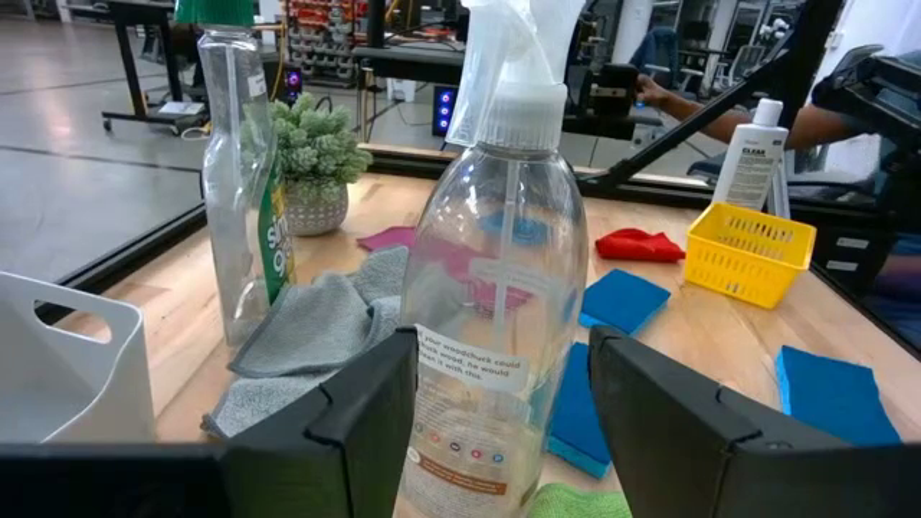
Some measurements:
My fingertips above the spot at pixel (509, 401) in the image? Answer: yes
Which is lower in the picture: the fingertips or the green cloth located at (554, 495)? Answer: the green cloth located at (554, 495)
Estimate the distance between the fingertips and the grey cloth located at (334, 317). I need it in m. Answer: 0.275 metres
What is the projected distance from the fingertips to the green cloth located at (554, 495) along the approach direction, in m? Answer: 0.102 metres
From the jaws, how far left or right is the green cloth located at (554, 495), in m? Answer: right by 0.039 metres
